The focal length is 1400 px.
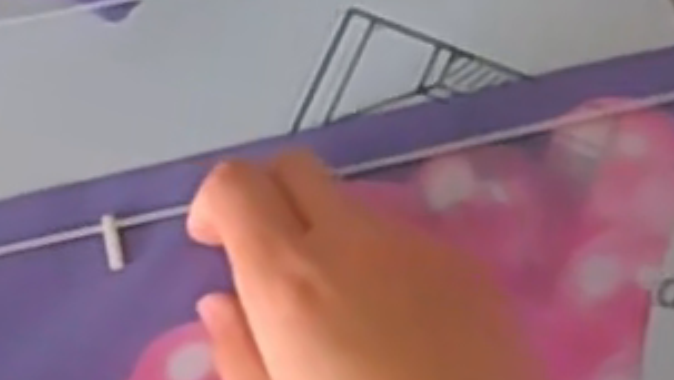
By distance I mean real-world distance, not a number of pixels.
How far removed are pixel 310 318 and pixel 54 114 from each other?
5.46 inches

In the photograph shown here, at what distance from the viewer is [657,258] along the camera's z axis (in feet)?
1.41

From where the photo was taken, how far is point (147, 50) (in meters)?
0.45

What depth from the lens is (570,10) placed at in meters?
0.45

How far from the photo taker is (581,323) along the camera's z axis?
422mm

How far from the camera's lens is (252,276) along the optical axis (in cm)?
35.8

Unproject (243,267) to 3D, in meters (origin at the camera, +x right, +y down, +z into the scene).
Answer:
(-0.024, 0.020, 0.362)

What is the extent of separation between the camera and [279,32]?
0.45 metres

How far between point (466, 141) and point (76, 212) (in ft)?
0.41

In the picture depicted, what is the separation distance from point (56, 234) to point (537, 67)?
159 mm

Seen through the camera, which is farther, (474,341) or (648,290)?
(648,290)

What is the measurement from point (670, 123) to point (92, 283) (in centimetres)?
18.5

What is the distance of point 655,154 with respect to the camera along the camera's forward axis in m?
0.44

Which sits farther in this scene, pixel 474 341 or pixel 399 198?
pixel 399 198

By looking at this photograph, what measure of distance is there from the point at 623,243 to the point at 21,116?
192mm

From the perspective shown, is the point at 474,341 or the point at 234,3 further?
the point at 234,3

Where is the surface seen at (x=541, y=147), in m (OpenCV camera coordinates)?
(0.063, -0.013, 0.438)

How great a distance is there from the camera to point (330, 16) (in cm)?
45.2

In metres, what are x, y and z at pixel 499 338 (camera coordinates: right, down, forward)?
(0.041, 0.038, 0.360)

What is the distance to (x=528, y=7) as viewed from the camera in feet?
1.47

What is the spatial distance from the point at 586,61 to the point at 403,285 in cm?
12.3
